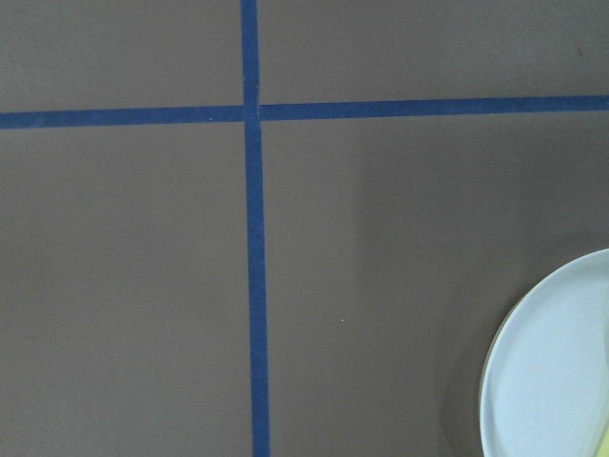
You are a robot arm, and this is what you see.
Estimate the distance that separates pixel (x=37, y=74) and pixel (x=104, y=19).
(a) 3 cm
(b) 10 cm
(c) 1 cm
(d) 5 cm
d

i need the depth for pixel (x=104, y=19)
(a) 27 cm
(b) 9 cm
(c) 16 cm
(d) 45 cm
a

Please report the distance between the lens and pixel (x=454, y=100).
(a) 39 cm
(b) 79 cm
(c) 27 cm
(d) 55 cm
c

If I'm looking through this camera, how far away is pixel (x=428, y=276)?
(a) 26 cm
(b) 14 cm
a

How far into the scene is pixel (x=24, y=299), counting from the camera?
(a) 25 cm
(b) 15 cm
a

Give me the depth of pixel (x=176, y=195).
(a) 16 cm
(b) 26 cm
b

